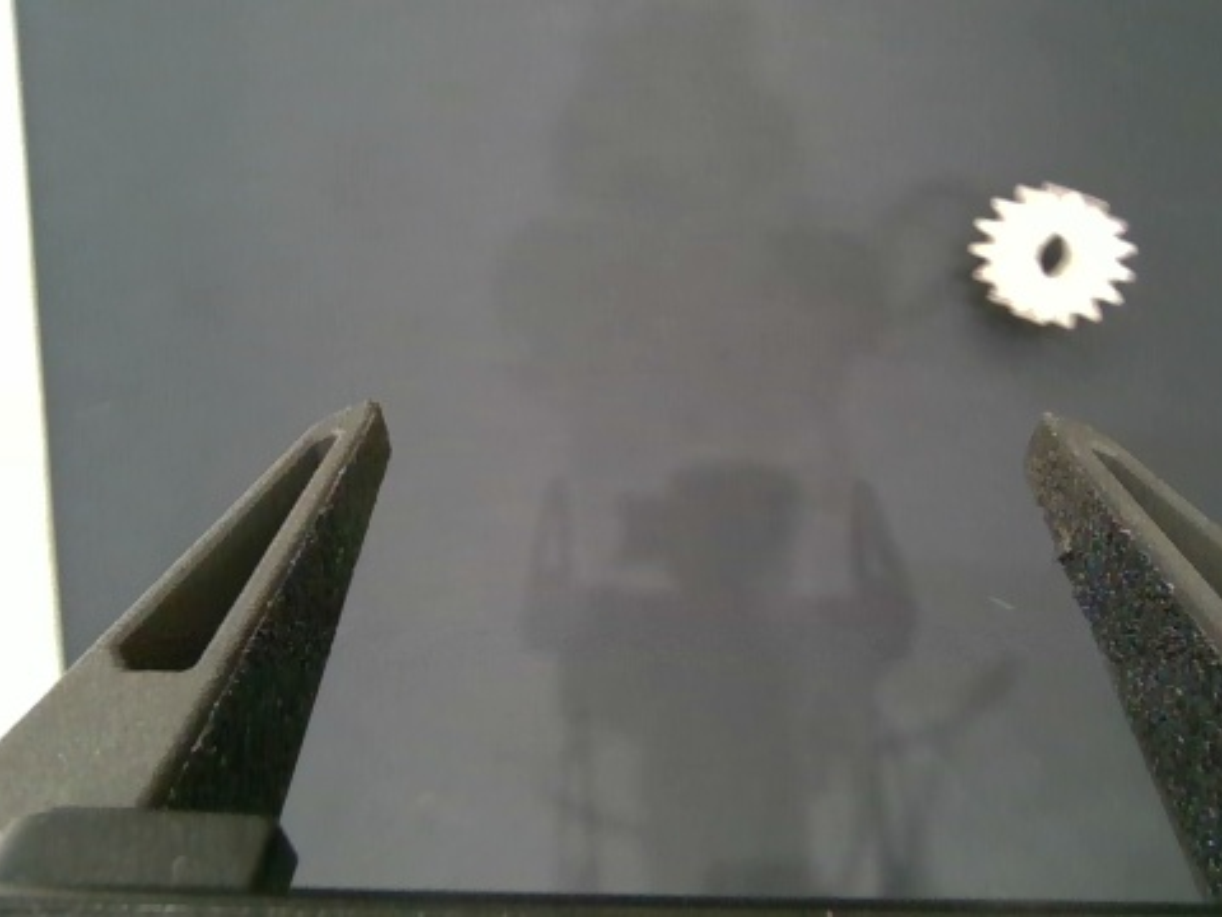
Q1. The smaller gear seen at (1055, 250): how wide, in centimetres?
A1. 4.6 centimetres

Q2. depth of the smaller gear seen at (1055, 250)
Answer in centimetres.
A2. 26.1 centimetres

